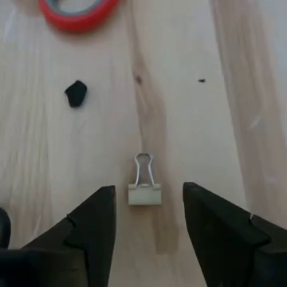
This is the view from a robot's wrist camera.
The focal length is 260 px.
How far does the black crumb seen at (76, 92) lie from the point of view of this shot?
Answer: 136 mm.
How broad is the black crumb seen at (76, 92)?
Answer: 13 mm.
